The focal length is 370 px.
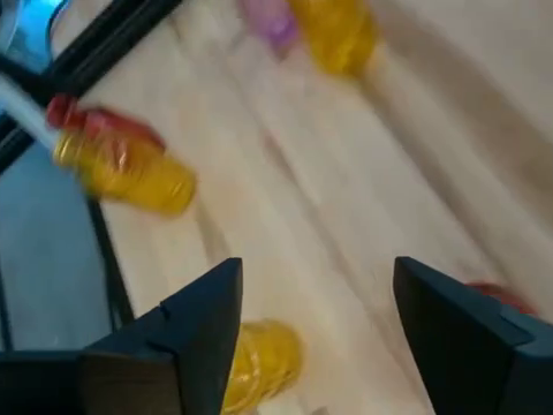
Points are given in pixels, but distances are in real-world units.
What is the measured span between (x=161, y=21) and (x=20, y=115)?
0.21 m

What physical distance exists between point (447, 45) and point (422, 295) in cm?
29.9

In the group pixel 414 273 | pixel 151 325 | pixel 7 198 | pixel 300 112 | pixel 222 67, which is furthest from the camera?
pixel 7 198

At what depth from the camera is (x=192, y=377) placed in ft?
0.21

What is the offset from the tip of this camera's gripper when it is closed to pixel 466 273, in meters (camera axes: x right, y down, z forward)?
(0.127, 0.030, 0.163)

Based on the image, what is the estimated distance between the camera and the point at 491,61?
0.967 ft

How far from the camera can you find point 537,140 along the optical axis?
0.881ft

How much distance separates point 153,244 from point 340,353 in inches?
9.09

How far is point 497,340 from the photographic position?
6.1 cm

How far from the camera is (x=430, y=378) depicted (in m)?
0.09

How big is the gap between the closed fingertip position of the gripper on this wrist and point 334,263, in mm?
214

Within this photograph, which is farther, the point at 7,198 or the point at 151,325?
the point at 7,198

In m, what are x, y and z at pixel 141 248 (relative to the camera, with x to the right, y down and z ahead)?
(-0.150, 0.046, 0.420)

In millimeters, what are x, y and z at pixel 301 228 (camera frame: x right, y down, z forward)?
(23, 19, 339)

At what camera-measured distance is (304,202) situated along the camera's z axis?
34.3 centimetres

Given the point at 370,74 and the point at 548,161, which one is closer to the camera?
the point at 548,161

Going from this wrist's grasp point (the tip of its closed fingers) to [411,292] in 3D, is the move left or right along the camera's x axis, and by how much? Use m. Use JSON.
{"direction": "right", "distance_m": 0.020}

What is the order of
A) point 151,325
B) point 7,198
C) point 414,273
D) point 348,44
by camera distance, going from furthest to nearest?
point 7,198
point 348,44
point 414,273
point 151,325

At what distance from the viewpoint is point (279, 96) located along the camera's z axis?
1.249 feet

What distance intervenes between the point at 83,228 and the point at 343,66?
1.66 meters

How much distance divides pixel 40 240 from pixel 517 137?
81.04 inches

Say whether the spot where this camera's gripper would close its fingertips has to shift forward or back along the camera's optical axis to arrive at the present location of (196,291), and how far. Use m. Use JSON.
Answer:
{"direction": "back", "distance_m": 0.028}

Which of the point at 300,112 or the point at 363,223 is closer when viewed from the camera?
the point at 363,223

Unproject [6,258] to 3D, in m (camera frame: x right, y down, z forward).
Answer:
(-1.384, 0.263, 1.939)

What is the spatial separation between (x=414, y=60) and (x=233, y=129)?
0.19m

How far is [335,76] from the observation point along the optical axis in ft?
1.17

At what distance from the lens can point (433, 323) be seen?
0.270 feet
